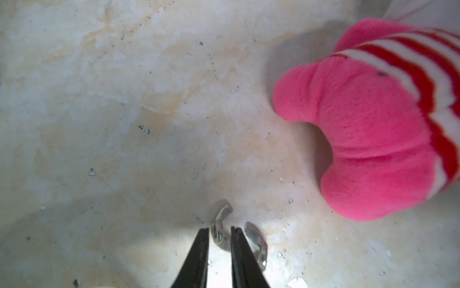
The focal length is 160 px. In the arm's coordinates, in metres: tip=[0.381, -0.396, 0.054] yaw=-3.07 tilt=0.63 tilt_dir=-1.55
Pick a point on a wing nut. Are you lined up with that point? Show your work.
Wing nut: at (220, 231)
Where the gripper would land if lowered straight down: (223, 219)
Gap right in the picture ≈ -0.002 m
Gap up in the picture ≈ -0.009 m
Picture right, in the arm's axes = (cos(yaw), sin(yaw)) = (cos(-3.07), sin(-3.07)) = (-0.997, -0.072)
Picture up, in the arm's axes = (-sin(yaw), cos(yaw)) = (0.072, -0.997)
Move = gap right * picture right + gap up * picture up = -0.002 * (-0.997, -0.072) + (-0.009) * (0.072, -0.997) = (0.001, 0.009) m
Goal = tip + move = (0.381, -0.396) + (0.001, 0.009) = (0.382, -0.387) m
Length of the move = sqrt(0.001^2 + 0.009^2) = 0.009 m
Lined up (within 0.02 m)? 0.009 < 0.02, so yes
